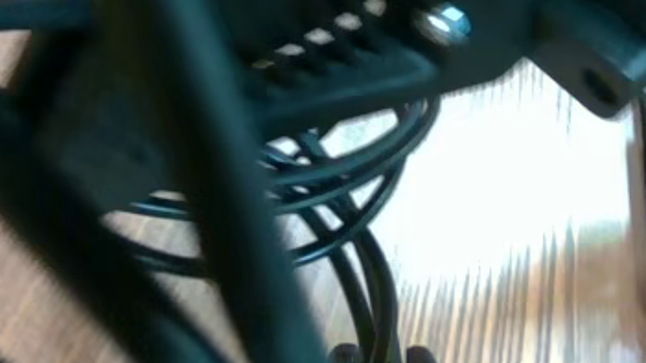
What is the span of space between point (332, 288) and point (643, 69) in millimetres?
250

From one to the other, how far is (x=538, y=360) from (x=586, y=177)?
0.544 feet

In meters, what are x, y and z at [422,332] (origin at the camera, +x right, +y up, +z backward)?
(0.056, -0.084, -0.333)

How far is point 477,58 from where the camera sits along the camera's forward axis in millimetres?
90

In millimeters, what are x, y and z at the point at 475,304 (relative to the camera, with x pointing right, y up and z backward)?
(93, -75, -357)

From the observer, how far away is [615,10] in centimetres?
8.3

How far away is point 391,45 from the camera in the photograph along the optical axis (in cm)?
9.1

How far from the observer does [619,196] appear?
0.46 meters

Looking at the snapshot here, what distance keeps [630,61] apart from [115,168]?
7.7 cm

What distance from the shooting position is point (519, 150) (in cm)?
43.2

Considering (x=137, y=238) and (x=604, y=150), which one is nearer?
(x=137, y=238)

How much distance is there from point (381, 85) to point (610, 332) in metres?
0.38

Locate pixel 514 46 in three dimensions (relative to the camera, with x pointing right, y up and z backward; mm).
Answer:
(30, 21, -90)

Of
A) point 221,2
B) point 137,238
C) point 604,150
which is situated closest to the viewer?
point 221,2

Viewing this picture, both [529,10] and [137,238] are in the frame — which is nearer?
[529,10]

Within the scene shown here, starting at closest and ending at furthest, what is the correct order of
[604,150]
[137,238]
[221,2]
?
[221,2] → [137,238] → [604,150]

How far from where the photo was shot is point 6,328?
0.25 meters

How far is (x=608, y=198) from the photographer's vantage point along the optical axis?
0.46 metres

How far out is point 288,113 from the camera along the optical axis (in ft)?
0.30

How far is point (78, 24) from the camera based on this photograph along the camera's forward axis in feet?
0.26

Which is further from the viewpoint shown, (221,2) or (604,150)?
(604,150)

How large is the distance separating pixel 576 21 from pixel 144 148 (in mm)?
66

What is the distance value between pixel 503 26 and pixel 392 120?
0.30 metres
